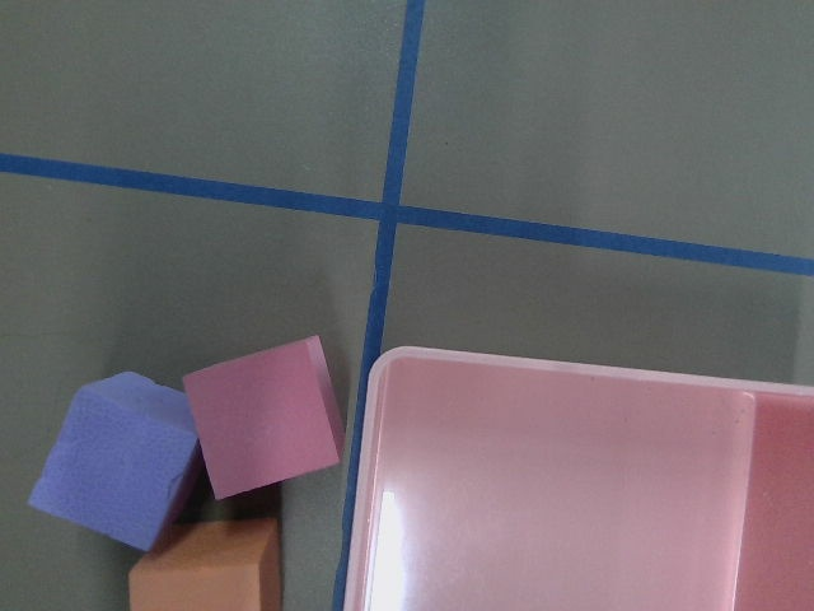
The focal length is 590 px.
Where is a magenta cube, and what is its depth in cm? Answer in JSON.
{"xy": [267, 416], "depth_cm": 27.5}
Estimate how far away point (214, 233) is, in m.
0.330
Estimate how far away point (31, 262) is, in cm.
32.4
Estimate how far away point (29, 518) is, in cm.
32.5
